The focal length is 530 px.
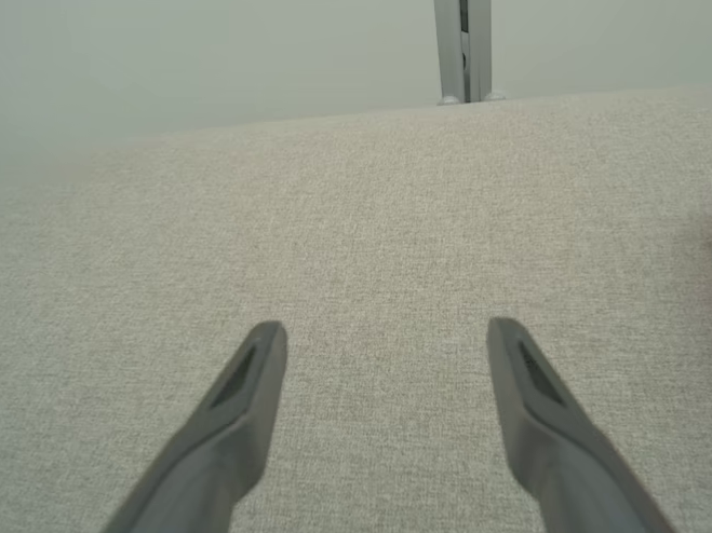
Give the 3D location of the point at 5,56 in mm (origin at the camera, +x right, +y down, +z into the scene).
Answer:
(-606, -364, 932)

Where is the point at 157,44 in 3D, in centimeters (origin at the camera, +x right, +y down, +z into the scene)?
(-32.0, -35.6, 87.4)

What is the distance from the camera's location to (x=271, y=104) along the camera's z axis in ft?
2.946

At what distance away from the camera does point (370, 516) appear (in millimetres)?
192

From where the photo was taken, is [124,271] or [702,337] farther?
[124,271]

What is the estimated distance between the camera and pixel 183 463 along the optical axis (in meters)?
0.073

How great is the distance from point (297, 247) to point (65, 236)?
18.5cm

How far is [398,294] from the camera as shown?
0.885 feet

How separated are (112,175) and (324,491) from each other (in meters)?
0.362

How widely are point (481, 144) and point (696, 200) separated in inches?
5.74

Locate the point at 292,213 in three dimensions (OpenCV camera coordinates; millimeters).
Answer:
(-41, -34, 347)

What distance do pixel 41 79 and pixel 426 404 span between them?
39.56 inches

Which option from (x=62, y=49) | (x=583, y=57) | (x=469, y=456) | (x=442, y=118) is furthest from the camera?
(x=62, y=49)

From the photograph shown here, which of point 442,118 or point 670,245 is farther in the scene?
point 442,118

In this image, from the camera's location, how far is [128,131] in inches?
38.35

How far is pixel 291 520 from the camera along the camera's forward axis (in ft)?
0.644

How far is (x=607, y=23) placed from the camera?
2.389ft

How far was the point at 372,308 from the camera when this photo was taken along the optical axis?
10.42 inches

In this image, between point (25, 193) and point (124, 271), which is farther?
point (25, 193)

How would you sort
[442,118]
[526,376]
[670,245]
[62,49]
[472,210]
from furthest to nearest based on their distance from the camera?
[62,49]
[442,118]
[472,210]
[670,245]
[526,376]

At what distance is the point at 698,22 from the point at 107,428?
832 millimetres

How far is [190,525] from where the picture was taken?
65 mm
